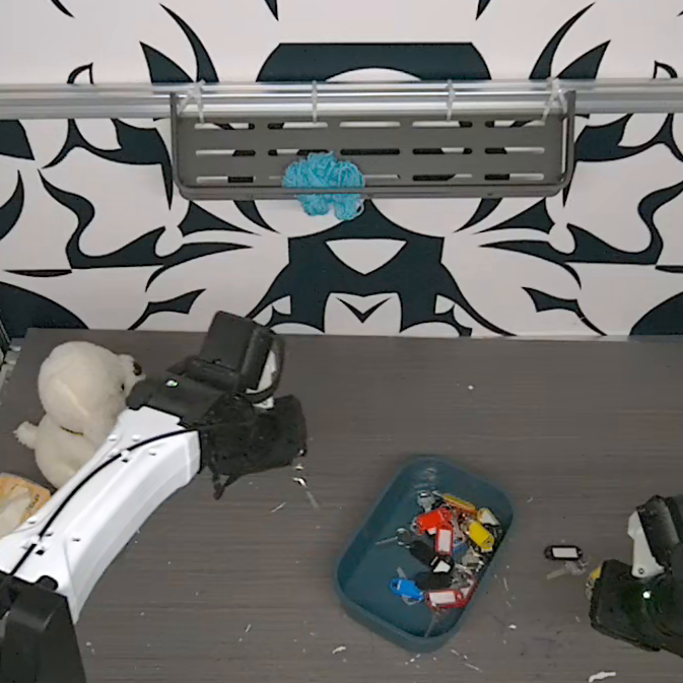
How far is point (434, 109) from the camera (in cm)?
93.0
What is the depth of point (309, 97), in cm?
92.4
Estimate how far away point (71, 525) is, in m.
0.508
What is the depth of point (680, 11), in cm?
88.3
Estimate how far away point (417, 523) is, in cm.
100.8
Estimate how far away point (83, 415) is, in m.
0.915
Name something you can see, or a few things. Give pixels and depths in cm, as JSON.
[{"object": "black tag key", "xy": [570, 558], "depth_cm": 98.5}, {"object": "teal scrunchie", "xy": [324, 184], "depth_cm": 92.3}]
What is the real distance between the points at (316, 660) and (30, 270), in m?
0.698
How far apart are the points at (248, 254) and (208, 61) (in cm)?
28.6
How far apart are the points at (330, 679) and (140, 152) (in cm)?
69.3
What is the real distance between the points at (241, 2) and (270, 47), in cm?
6.0
